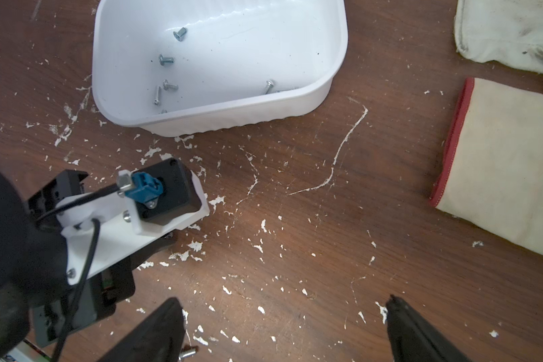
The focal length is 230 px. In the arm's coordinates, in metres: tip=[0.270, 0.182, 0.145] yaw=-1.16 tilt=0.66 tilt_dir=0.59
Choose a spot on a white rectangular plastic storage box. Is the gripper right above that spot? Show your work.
White rectangular plastic storage box: at (259, 35)
Where the gripper would land: (301, 264)
Gap right in the image ≈ -0.048 m
Gap up in the image ≈ 0.246 m
Image right, in the arm's axes = (cos(yaw), sin(yaw)) = (cos(-1.16), sin(-1.16)) = (0.399, -0.917)
Image up, in the arm's axes = (-sin(yaw), cos(yaw)) = (0.917, 0.399)
Move = gap right × image right + gap up × image up = -0.048 × (0.399, -0.917) + 0.246 × (0.917, 0.399) = (0.206, 0.142) m
Target = tip + move = (0.270, 0.182) + (0.206, 0.142) = (0.476, 0.324) m
Distance to move = √(0.206² + 0.142²) = 0.250 m
Lined up (within 0.02 m)? 0.250 ≥ 0.02, so no
